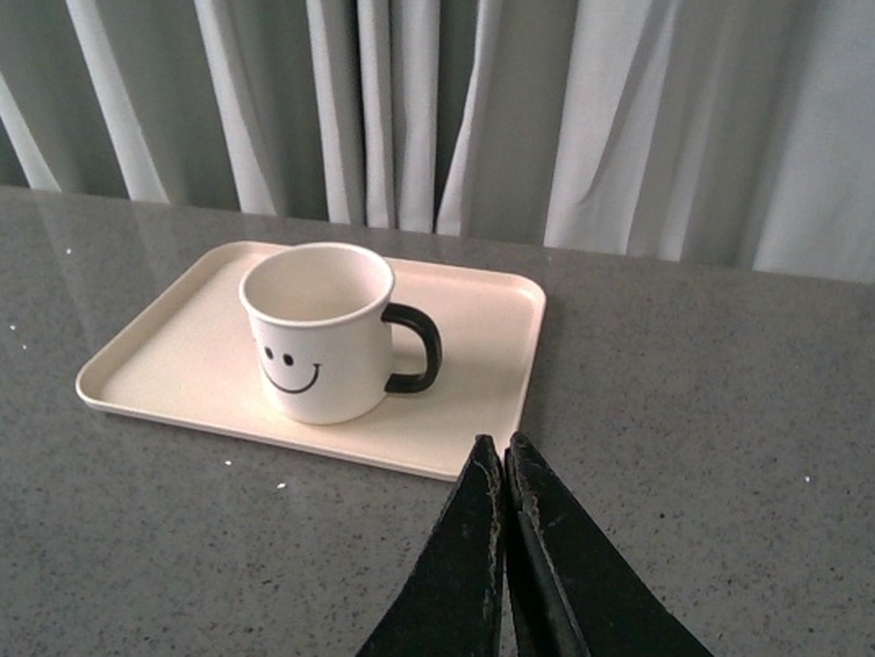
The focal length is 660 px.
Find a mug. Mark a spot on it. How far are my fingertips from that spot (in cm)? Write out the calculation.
Where the fingertips would meet: at (500, 454), depth ≈ 10.0 cm
Mug: at (315, 299), depth ≈ 45.4 cm
Forward = object depth − fingertip depth = 45.4 − 10.0 = 35.4 cm
Right of the fingertips ≈ -10.1 cm
Down from the fingertips ≈ -2.9 cm
Total distance = √(forward² + right² + down²) = √(35.4² + (-10.1)² + (-2.9)²) = 36.9 cm
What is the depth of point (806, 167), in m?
0.52
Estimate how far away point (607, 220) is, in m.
0.59
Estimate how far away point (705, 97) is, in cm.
51.1
